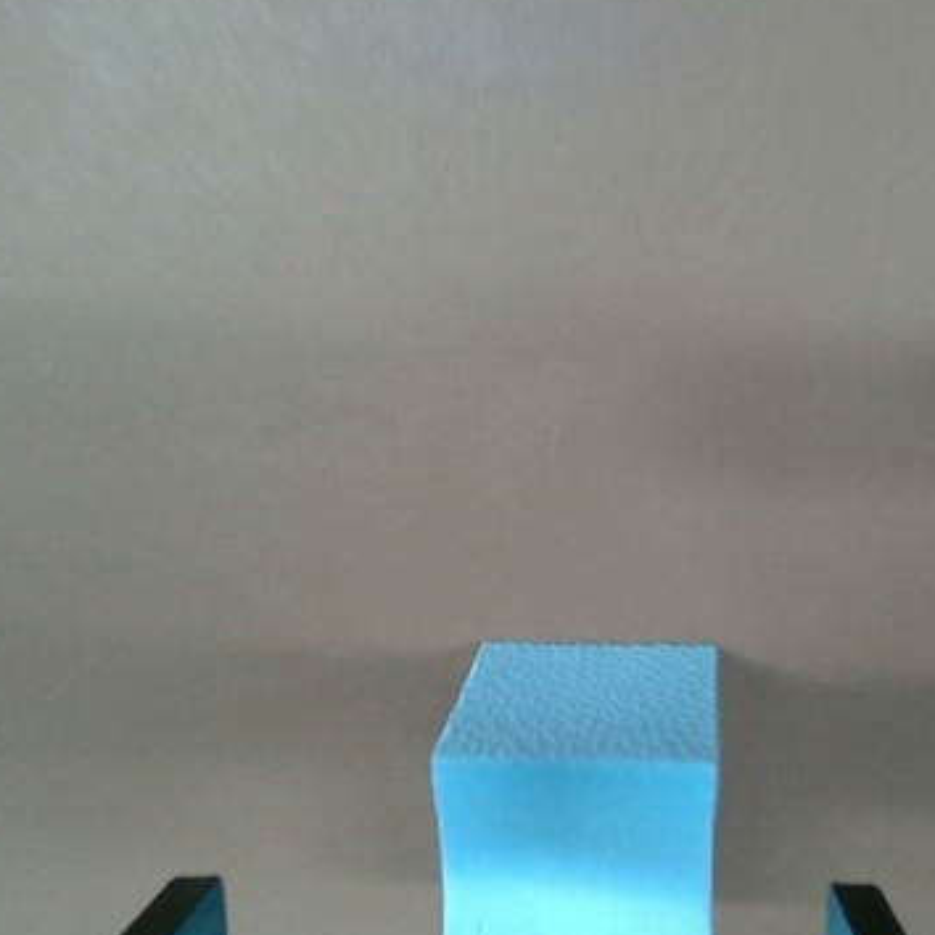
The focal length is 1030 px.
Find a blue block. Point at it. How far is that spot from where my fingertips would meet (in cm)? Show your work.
Where the fingertips would meet: pixel (536, 907), depth: about 16.4 cm
Blue block: pixel (577, 761), depth: about 20.3 cm
Ahead = object depth - fingertip depth = 20.3 - 16.4 = 3.9 cm
Right of the fingertips: about 0.6 cm
Down from the fingertips: about -1.5 cm
Total distance = sqrt(ahead^2 + right^2 + down^2) = sqrt(3.9^2 + 0.6^2 + (-1.5)^2) = 4.2 cm
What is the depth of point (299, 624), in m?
0.264
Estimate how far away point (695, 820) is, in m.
0.202
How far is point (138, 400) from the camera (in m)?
0.249
